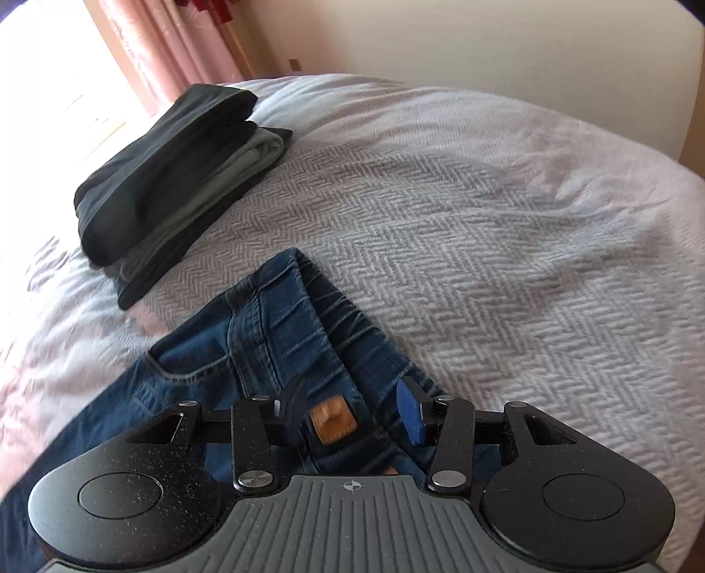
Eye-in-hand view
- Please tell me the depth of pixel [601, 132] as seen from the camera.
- ~28.1 centimeters.
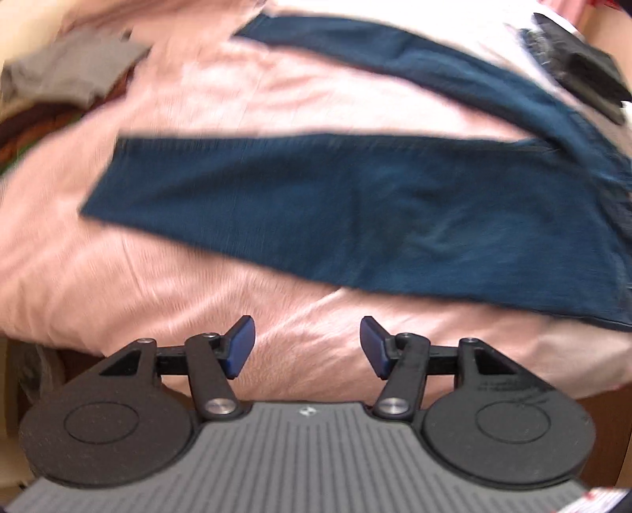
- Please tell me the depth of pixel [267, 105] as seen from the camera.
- ~36.5 centimeters.
